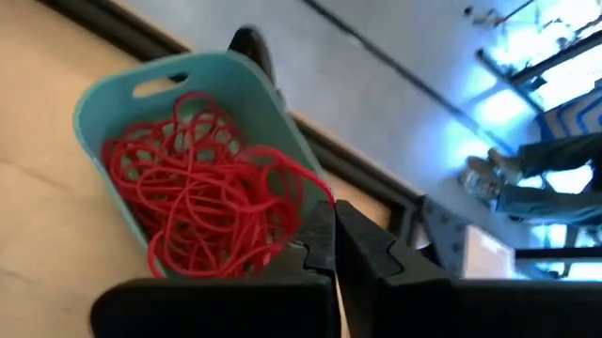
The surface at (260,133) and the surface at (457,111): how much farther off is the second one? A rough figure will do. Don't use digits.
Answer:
One hundred sixty-four centimetres.
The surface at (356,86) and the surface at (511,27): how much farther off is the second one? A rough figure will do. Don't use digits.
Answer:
Ninety-four centimetres.
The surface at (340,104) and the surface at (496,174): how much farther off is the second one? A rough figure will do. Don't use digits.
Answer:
Thirty-one centimetres.
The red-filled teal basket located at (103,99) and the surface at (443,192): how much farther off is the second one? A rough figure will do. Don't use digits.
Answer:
One hundred forty-five centimetres.
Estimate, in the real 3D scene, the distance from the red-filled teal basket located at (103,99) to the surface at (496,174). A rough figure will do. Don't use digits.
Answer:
Two hundred two centimetres.
